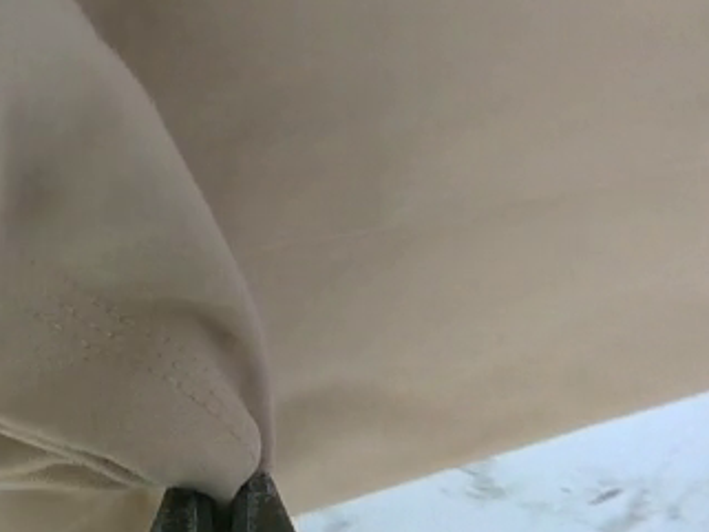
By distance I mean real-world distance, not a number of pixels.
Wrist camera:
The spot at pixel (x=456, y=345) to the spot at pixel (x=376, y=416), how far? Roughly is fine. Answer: The distance is about 3 centimeters.
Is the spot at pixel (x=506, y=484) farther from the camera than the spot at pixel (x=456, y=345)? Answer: Yes
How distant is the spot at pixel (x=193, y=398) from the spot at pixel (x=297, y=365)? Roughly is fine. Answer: Looks like 11 centimeters.
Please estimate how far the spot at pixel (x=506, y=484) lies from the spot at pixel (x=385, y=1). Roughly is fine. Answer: About 19 centimeters apart.
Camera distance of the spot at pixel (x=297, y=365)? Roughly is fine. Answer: It's roughly 25 centimeters from the lens.
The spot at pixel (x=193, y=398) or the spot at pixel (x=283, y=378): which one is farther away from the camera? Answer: The spot at pixel (x=283, y=378), by depth.
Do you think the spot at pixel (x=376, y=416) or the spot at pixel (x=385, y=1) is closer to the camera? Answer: The spot at pixel (x=385, y=1).
